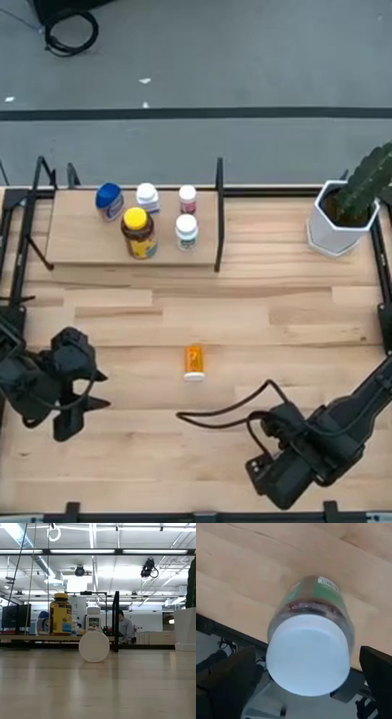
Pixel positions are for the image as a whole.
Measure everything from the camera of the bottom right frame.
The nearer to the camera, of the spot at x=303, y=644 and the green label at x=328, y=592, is the spot at x=303, y=644.
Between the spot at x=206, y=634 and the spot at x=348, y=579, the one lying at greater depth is the spot at x=206, y=634.
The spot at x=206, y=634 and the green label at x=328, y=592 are 18.6 cm apart.
